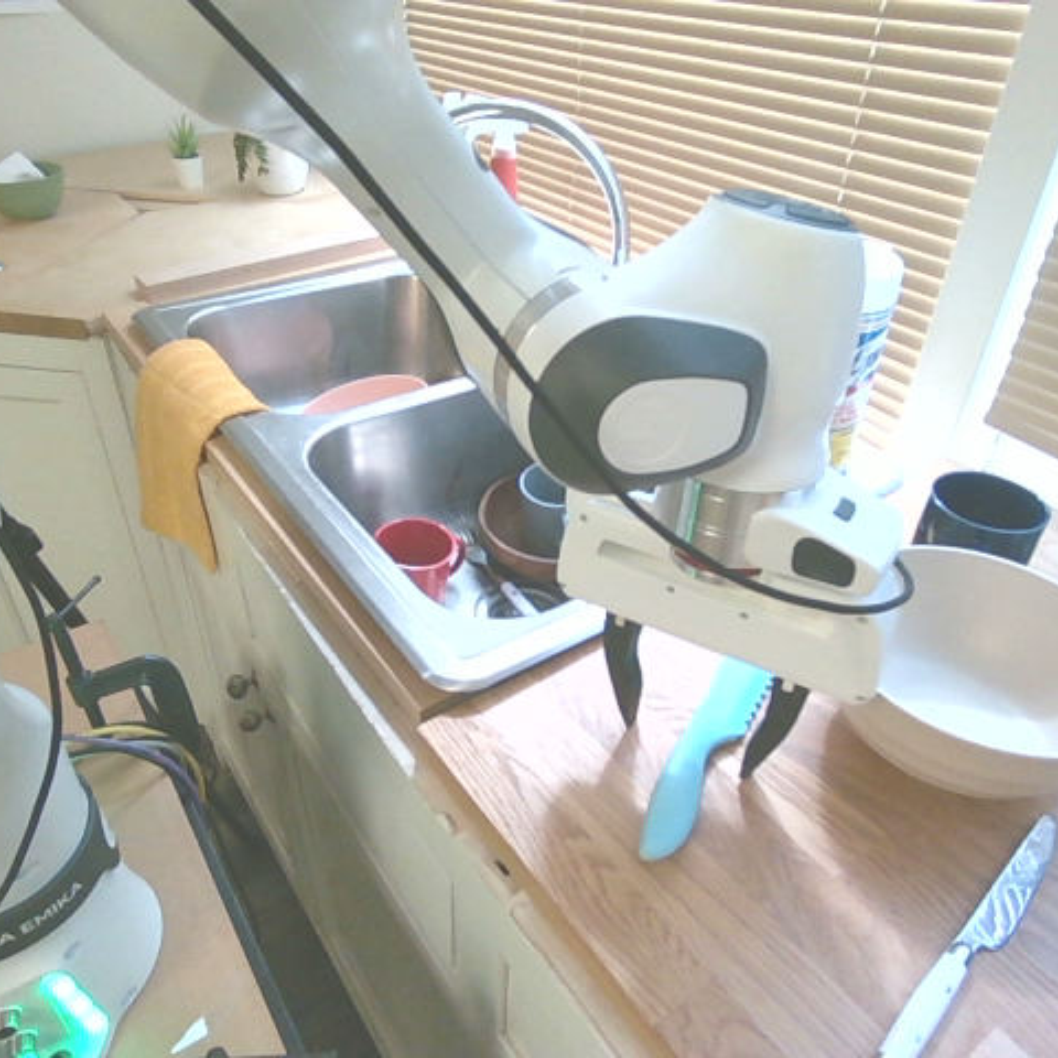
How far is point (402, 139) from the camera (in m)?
0.396
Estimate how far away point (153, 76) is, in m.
0.289
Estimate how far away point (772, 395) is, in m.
0.402
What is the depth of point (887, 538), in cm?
44.2
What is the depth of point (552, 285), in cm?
40.1
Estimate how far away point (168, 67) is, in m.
0.277
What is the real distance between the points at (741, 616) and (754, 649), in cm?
2.2
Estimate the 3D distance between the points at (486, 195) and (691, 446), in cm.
16.3
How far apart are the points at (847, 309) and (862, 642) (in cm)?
17.1
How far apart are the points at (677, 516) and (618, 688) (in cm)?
16.8
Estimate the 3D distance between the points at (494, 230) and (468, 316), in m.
0.044
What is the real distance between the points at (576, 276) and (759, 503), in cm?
14.4
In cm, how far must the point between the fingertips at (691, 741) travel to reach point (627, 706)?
4.8
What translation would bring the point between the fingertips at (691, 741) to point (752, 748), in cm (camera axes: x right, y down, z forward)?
2.8, -0.6, -4.3
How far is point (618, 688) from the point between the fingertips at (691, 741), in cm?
6.0
